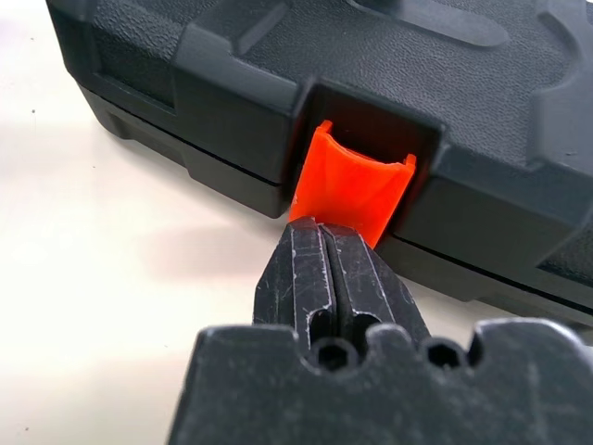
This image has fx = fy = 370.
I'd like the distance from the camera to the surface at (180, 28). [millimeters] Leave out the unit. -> 102
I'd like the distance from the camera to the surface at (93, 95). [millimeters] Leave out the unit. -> 132
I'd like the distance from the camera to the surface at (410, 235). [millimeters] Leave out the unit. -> 107
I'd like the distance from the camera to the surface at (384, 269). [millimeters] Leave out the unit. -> 73
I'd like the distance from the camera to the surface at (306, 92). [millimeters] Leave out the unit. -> 93
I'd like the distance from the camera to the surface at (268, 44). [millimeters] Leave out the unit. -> 101
